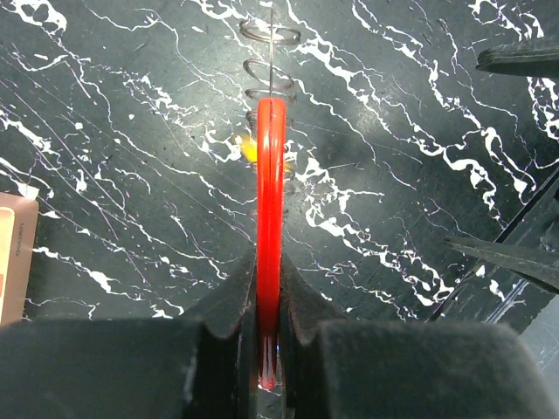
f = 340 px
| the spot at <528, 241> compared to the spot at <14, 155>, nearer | The spot at <14, 155> |
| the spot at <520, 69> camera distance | 16.5cm |
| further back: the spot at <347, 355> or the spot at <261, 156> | The spot at <261, 156> |
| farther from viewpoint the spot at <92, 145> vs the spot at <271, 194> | The spot at <92, 145> |
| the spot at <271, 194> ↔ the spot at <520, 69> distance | 15.9cm |
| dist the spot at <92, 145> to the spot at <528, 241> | 51.5cm |
